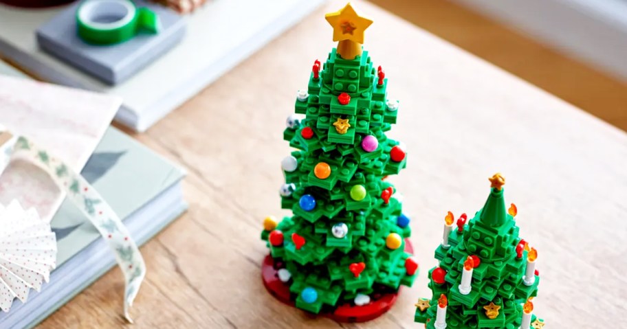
The Euclidean distance from the white lego candle @ (467,277) to the spot at pixel (110,229) measures 207 millimetres.
In camera coordinates, the red round base @ (341,309) has a depth of 773 millimetres.
Looking through the camera, the white lego candle @ (467,277) is about 687 millimetres away.
Looking through the camera, the spot at pixel (110,229) is about 772 millimetres away.
